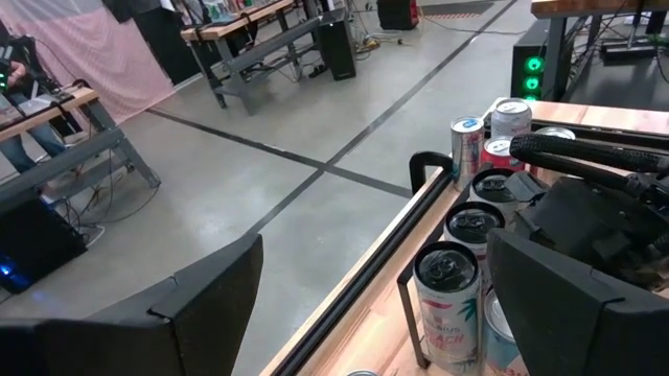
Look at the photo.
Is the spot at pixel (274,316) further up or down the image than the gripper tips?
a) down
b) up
a
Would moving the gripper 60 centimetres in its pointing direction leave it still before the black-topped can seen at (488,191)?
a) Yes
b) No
b
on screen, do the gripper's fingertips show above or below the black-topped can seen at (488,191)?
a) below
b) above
a
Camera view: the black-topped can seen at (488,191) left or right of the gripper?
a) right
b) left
a
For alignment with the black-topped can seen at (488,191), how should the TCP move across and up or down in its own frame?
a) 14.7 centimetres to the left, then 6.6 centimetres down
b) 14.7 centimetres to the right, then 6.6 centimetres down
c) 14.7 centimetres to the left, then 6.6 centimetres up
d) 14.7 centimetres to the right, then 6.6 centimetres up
b
